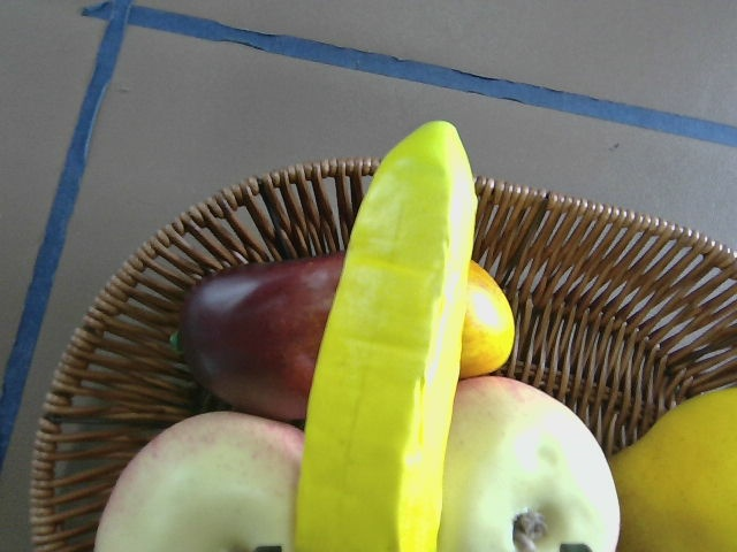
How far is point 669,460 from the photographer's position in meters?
0.188

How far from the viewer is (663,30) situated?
26.1 centimetres

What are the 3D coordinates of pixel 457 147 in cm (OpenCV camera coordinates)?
(2.8, -4.0, 16.8)

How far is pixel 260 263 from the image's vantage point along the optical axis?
190 mm

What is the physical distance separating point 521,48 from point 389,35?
0.209ft

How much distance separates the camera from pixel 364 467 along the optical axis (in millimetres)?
133

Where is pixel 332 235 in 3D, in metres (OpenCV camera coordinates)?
(-0.016, -0.016, 0.219)

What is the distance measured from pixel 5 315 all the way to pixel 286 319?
0.470 ft

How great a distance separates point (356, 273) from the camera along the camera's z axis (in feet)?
0.491

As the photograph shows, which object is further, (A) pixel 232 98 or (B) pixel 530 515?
(A) pixel 232 98

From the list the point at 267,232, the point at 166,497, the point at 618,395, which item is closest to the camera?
the point at 166,497

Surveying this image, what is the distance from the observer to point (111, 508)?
0.165 metres

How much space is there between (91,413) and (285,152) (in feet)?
0.441

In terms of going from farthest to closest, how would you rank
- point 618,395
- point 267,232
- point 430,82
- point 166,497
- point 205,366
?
point 430,82, point 618,395, point 267,232, point 205,366, point 166,497

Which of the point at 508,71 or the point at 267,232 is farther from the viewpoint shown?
the point at 508,71

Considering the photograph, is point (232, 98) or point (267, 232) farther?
point (232, 98)

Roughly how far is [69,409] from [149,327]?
0.128ft

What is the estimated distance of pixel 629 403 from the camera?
23.0cm

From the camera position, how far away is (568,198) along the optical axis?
200mm

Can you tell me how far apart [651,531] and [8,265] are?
0.279 metres

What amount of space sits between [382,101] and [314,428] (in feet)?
0.542

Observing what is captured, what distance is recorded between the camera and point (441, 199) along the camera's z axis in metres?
0.152

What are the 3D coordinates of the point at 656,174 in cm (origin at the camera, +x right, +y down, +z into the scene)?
(13.6, -4.8, 25.2)
